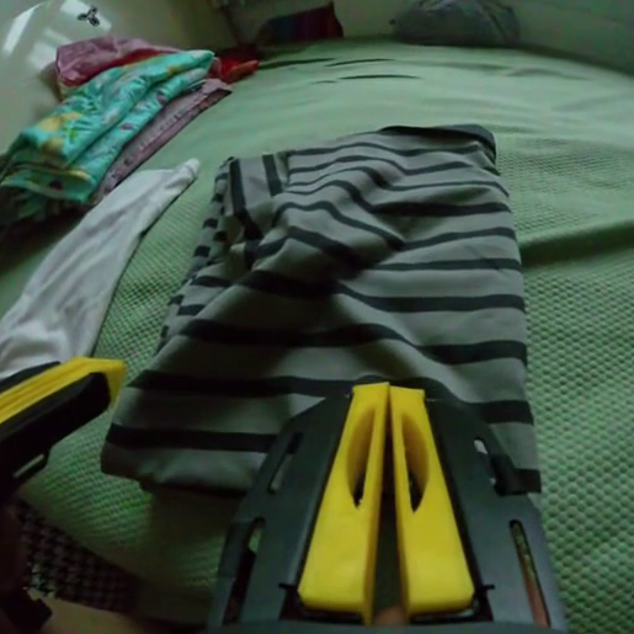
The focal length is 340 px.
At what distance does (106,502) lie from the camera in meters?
0.235

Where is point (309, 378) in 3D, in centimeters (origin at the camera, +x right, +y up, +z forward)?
(-0.5, -3.4, 19.3)

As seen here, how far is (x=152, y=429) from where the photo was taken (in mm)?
192

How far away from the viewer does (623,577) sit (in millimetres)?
97

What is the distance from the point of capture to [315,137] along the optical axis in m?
0.468

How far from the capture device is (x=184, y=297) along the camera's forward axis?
265 millimetres

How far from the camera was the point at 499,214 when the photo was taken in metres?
0.238

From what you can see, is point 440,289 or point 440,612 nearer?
point 440,612

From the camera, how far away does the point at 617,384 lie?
0.553 feet

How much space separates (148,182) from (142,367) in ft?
1.052

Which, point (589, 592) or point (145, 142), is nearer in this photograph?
point (589, 592)

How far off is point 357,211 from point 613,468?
0.253 meters

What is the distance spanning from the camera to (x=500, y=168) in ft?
1.122

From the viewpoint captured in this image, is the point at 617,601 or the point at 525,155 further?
the point at 525,155

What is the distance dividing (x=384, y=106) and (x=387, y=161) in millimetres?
294

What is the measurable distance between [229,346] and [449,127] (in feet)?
1.018

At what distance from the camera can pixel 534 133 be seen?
38.2 cm

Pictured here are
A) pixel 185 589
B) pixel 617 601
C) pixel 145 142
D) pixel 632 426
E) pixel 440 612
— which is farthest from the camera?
pixel 145 142

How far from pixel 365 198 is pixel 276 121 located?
0.405m

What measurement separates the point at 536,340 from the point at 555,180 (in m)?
0.240

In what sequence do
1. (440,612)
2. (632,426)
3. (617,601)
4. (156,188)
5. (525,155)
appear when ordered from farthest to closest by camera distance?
(156,188)
(525,155)
(632,426)
(617,601)
(440,612)

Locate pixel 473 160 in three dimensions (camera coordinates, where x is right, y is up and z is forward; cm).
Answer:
(14.0, 15.8, 29.9)

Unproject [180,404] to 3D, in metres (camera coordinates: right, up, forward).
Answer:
(-0.083, -0.047, 0.195)
